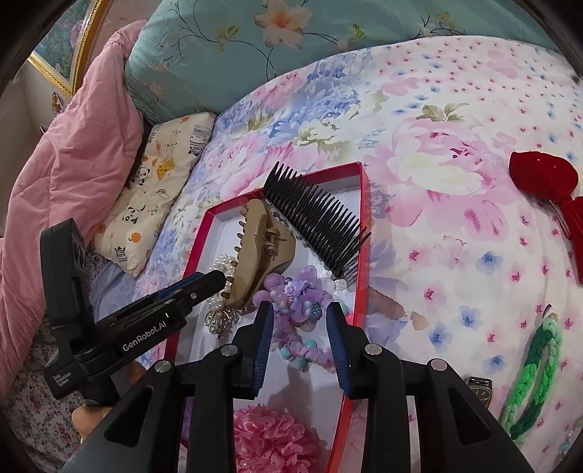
What depth would a depth sensor at the camera report for the purple character scrunchie located at (292, 295), in centimetres? Round it. Answer in JSON. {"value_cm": 16}
What depth would a depth sensor at the camera report for the spot at (212, 337), in centimetres? Round it. Answer in JSON. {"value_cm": 22}
What depth would a depth sensor at the camera report for the spot at (216, 101), in centimetres? Round it. Answer in JSON. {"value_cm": 43}
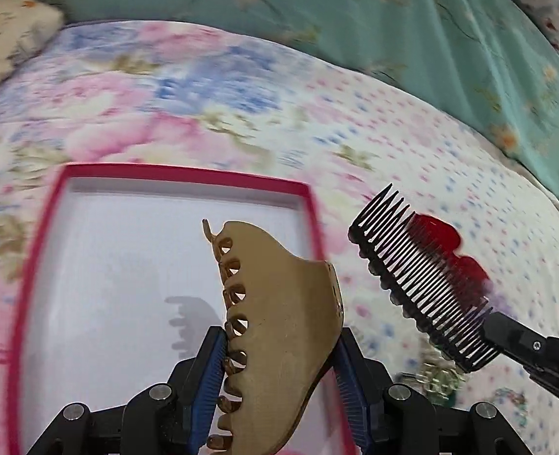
What depth would a depth sensor at the camera report for the box located at (48, 229), in centimetres? Round it. Answer in JSON. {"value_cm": 18}
What depth would a depth sensor at the camera report for the comb located at (421, 278), in centimetres? Round it. Answer in JSON. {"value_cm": 17}
What depth would a depth sensor at the camera report for the clip located at (279, 352), in centimetres? Round it. Answer in JSON. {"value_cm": 11}
